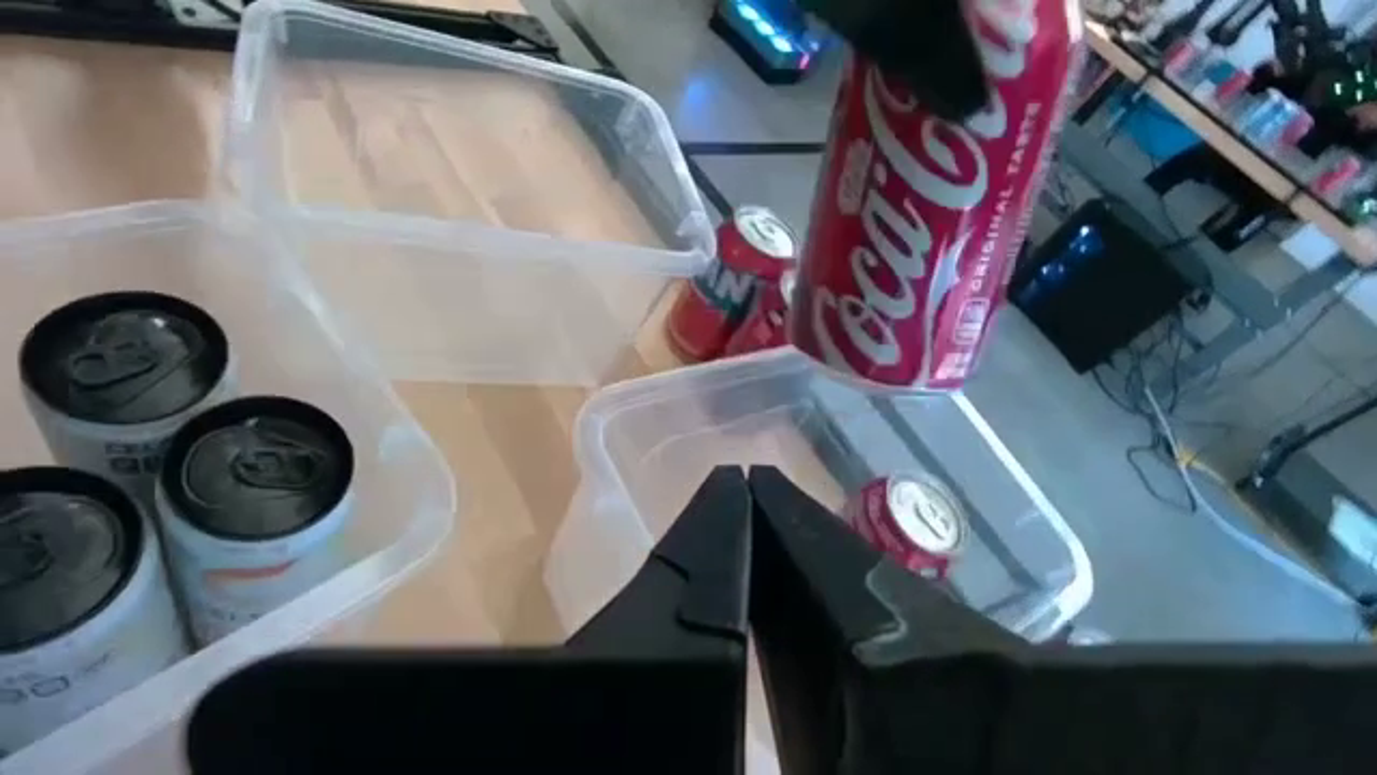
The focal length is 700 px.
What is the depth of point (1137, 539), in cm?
212.4
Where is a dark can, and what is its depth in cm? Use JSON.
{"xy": [254, 476], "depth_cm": 22.1}
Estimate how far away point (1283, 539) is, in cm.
249.2
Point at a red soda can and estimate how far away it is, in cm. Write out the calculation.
Pixel: (906, 515)
Endpoints: (865, 486), (960, 550)
Span in pixels = √((960 − 865)² + (550 − 486)²) = 115 px
Real span ≈ 6.2 cm
Distance from the camera = focal length × real span / span in pixels = 700 × 6.2 / 115 = 37.7 cm
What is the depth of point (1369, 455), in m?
3.025
